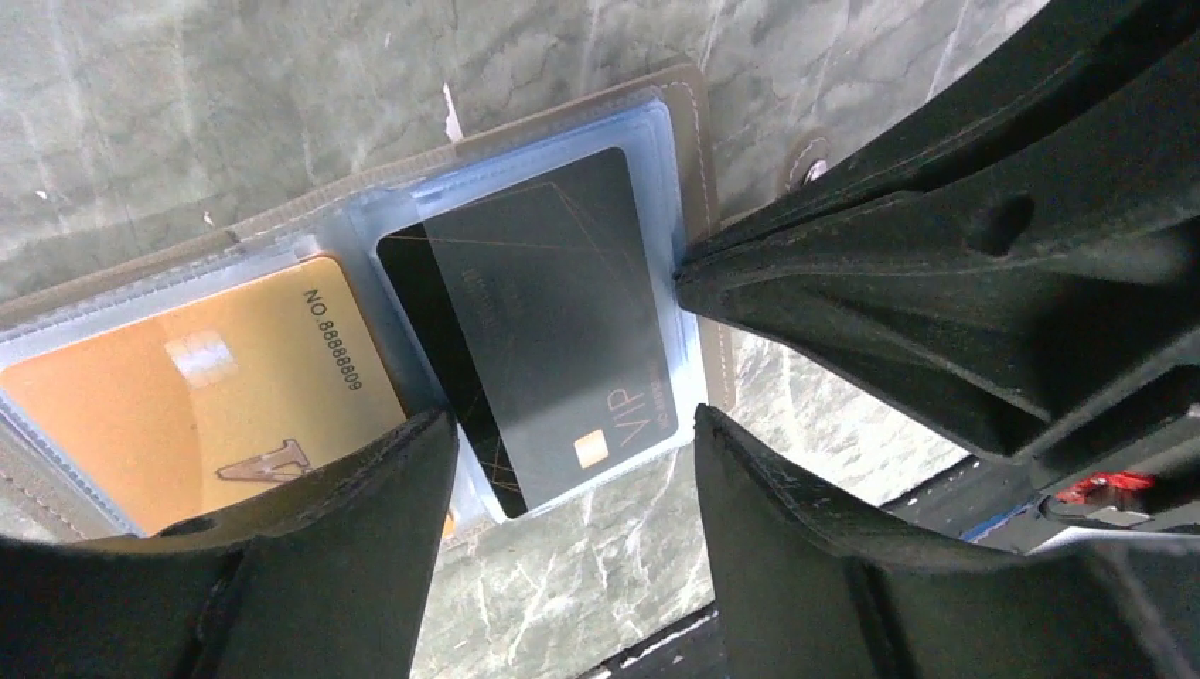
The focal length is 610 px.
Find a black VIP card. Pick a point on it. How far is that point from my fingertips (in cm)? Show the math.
Where the fingertips would meet: at (573, 415), depth ≈ 14.9 cm
Black VIP card: at (518, 275), depth ≈ 12.9 cm
Ahead = object depth − fingertip depth = 12.9 − 14.9 = -2.0 cm
Right of the fingertips ≈ -1.1 cm
Down from the fingertips ≈ -3.2 cm
Distance = √(ahead² + right² + down²) = √((-2.0)² + (-1.1)² + (-3.2)²) = 3.9 cm
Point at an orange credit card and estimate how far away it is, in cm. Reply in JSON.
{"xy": [218, 396], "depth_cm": 11.6}
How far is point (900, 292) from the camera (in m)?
0.111
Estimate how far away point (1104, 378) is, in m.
0.091
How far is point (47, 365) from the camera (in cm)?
10.5
